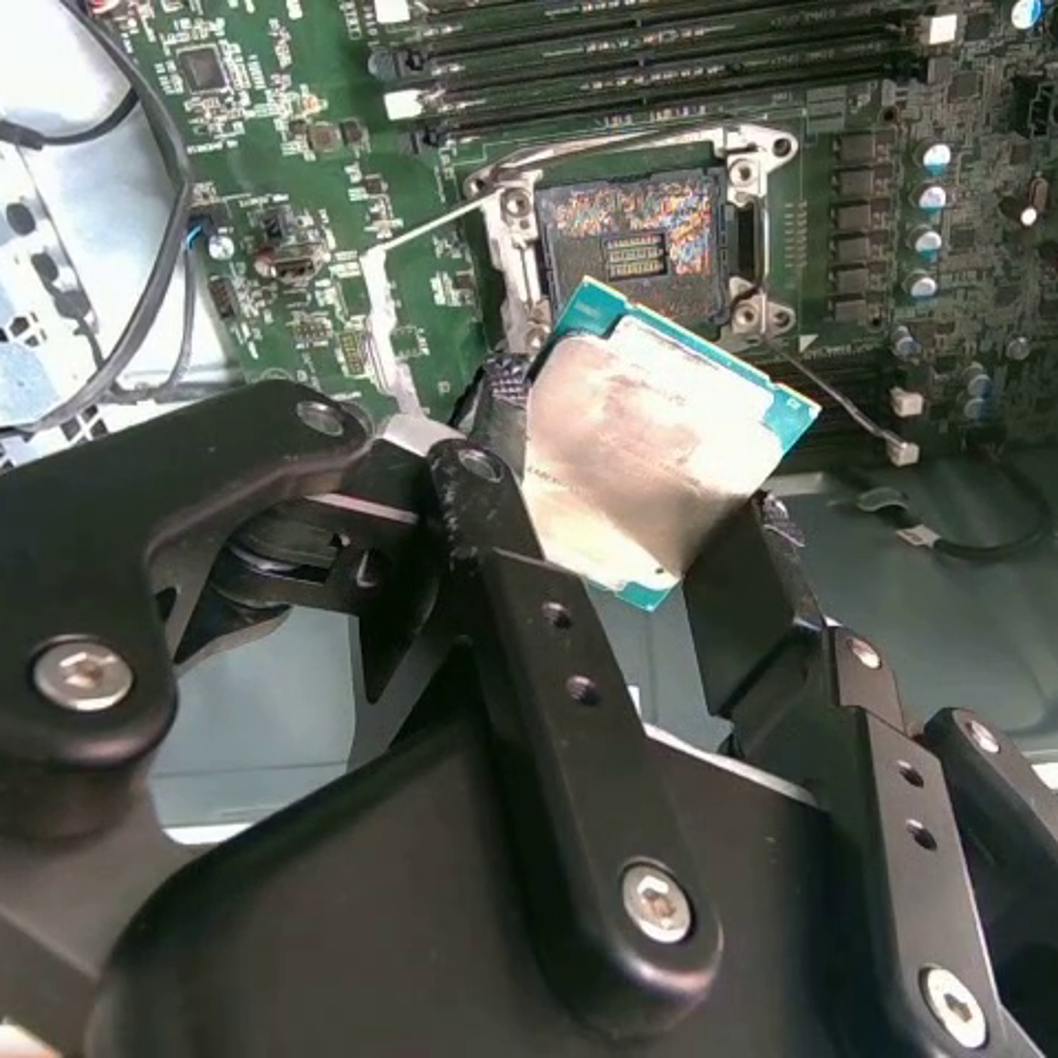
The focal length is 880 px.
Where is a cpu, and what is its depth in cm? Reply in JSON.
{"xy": [649, 455], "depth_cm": 14.3}
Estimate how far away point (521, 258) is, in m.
0.280
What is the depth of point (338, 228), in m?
0.282
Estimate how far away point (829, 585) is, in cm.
28.8
